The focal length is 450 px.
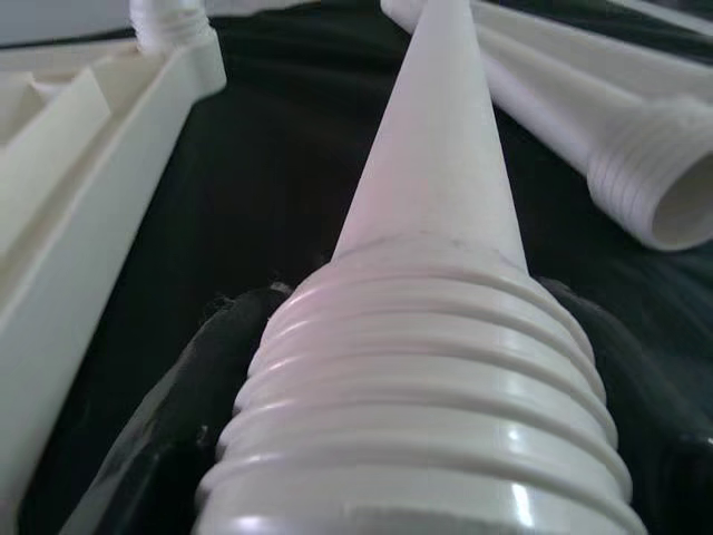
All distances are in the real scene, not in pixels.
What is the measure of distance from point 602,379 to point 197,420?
0.058m

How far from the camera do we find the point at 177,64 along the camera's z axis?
279 mm

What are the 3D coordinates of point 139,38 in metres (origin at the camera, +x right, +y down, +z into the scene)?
(-0.136, -0.140, 0.284)

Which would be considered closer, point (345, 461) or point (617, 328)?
point (345, 461)

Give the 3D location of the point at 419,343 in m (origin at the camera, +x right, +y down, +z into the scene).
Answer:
(0.008, 0.010, 0.055)

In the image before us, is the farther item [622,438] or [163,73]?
[163,73]

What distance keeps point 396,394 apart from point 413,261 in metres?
0.018

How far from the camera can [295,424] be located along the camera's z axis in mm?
54

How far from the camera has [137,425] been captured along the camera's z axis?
5.9 centimetres

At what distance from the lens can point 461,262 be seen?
60 mm

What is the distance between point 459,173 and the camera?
0.275 feet

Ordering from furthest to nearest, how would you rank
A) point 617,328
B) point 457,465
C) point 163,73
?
point 163,73
point 617,328
point 457,465

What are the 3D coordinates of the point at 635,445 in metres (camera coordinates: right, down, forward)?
(0.038, 0.025, 0.060)

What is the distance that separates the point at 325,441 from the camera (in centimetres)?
5.1

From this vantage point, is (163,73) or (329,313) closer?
(329,313)

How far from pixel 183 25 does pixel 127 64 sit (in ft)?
0.149

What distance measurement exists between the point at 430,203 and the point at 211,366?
0.141ft

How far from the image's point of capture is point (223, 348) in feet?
0.221

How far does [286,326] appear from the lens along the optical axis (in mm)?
61

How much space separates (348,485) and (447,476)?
11mm

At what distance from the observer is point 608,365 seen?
0.066 m

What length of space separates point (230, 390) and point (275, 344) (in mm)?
10

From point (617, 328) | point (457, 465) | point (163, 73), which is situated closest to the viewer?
point (457, 465)
